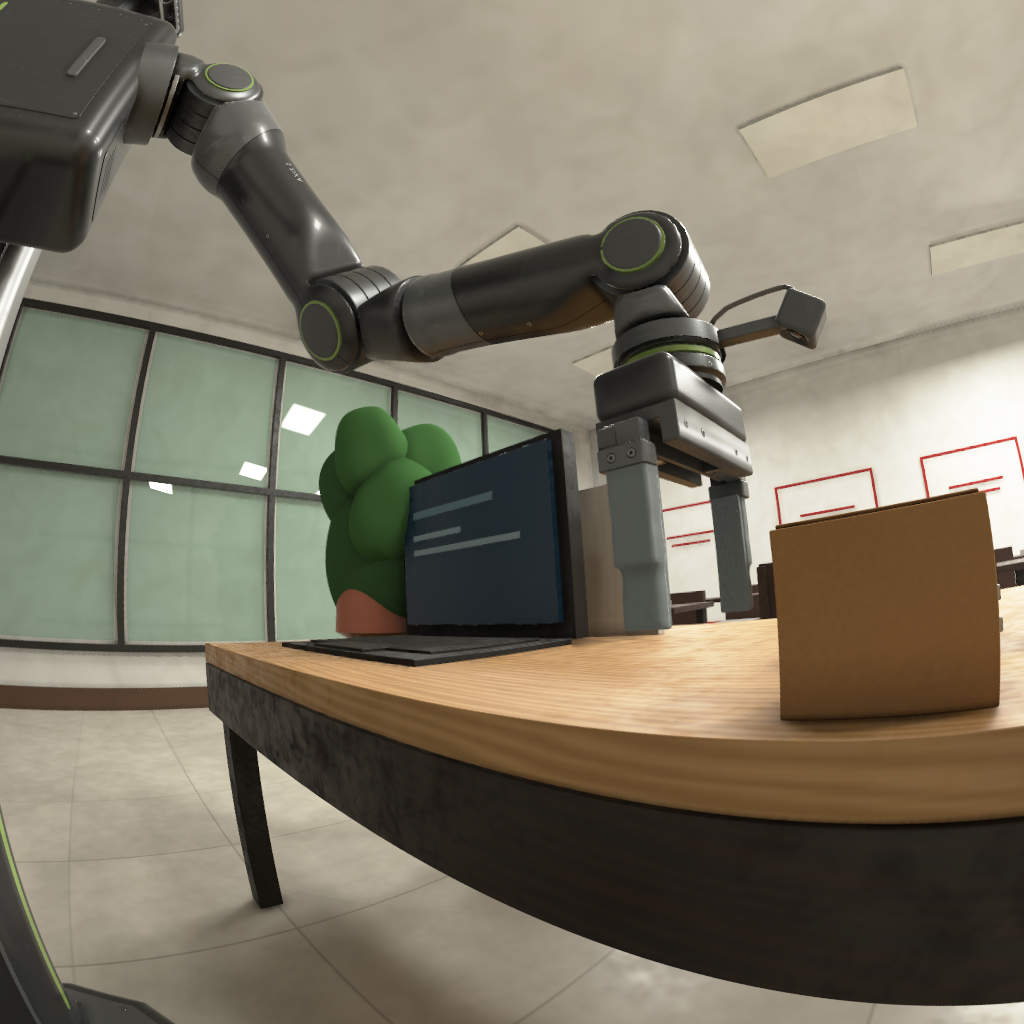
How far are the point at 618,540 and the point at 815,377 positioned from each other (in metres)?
6.980

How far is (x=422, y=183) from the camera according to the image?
9.653 feet

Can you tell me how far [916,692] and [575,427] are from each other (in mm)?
8053

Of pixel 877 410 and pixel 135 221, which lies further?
pixel 877 410

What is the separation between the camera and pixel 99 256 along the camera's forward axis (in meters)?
2.841

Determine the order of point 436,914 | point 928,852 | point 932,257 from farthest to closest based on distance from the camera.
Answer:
point 932,257 → point 436,914 → point 928,852

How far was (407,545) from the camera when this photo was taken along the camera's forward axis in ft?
4.597

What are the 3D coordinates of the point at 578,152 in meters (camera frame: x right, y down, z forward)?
(0.432, -2.337, 2.727)

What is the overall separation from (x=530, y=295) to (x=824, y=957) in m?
0.459

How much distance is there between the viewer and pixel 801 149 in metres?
2.431

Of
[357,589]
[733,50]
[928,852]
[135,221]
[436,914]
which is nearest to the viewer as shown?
[928,852]

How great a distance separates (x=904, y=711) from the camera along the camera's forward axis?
21.3cm

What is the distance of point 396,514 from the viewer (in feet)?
4.605

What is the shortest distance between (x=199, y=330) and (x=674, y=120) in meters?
4.359

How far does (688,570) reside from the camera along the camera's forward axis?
22.478 feet

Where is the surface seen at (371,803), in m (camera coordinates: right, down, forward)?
(-0.160, 0.331, 0.500)

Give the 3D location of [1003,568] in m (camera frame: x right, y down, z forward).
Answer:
(2.586, 0.297, 1.783)

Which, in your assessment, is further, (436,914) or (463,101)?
(463,101)

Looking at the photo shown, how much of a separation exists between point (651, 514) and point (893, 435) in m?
6.652

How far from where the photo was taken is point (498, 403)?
6.864 meters

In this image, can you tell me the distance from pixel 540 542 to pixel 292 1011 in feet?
3.759

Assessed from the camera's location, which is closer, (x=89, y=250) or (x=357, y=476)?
(x=357, y=476)

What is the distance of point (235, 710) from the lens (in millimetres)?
905
